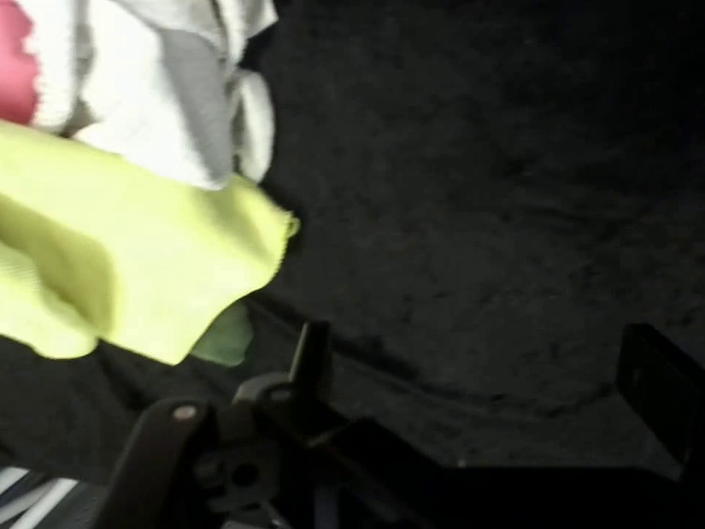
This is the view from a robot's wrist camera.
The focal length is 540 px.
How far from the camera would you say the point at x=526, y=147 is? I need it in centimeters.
27.2 centimeters
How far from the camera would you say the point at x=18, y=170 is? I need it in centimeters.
26.0 centimeters
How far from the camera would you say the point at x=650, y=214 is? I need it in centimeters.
26.6 centimeters
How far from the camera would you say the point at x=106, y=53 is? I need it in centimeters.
24.7 centimeters
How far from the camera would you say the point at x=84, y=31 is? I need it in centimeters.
25.0 centimeters
